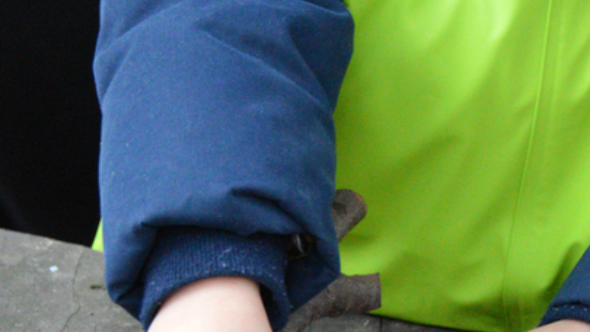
Q: which one is more distant the jacket cuff at (x=214, y=264) or the spot at pixel (x=401, y=274)
A: the spot at pixel (x=401, y=274)
Q: Tell me how far into the scene the spot at pixel (x=500, y=194) sits, measured from the camera.
A: around 113.3 cm
Q: How far off is the spot at pixel (x=404, y=83) from whoever took this picture?
A: around 111.5 cm
